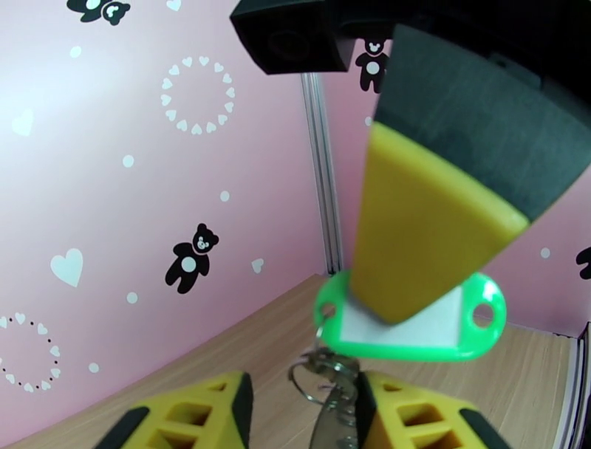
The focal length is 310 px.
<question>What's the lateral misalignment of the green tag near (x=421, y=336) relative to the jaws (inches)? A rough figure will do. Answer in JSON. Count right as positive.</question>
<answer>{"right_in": 1}</answer>
